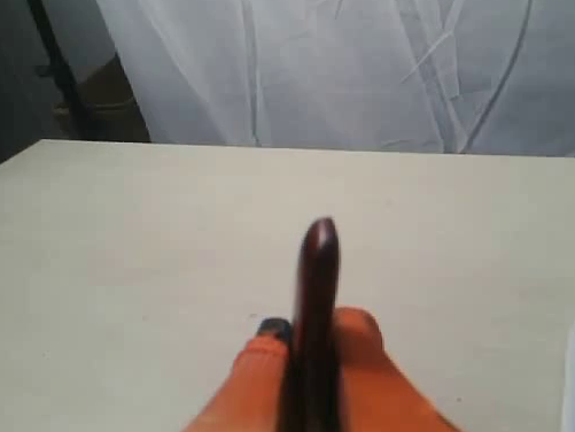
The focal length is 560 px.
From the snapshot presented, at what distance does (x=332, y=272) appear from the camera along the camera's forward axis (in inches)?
3.59

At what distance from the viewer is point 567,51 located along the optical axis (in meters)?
0.53

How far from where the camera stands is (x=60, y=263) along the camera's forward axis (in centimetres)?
50.0

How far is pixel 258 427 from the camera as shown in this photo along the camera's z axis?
75 millimetres

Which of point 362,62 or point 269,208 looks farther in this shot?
point 362,62

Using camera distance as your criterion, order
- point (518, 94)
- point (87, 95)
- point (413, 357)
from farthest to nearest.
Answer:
point (87, 95) > point (518, 94) > point (413, 357)

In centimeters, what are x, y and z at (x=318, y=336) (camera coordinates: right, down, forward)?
(0.5, 2.1, 9.8)

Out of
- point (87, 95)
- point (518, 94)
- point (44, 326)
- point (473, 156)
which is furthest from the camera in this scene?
point (87, 95)

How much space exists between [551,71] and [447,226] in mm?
238

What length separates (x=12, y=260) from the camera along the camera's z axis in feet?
1.72

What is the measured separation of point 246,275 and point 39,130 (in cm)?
122.3

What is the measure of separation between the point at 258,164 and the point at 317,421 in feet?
1.60

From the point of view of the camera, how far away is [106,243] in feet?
1.68

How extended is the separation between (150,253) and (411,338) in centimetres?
24.3

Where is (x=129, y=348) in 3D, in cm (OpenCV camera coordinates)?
(-10.5, 8.8, 38.5)

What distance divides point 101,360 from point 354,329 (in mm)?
313

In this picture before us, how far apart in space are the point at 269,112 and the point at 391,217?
33.5 cm

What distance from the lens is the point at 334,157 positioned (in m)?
0.56

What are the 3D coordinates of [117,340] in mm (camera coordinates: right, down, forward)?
(-116, 85, 394)

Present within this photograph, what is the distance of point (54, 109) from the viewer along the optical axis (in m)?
0.92

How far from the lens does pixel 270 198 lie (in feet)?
1.70

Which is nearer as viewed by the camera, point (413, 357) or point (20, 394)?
point (413, 357)

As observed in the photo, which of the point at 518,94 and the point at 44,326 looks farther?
the point at 518,94
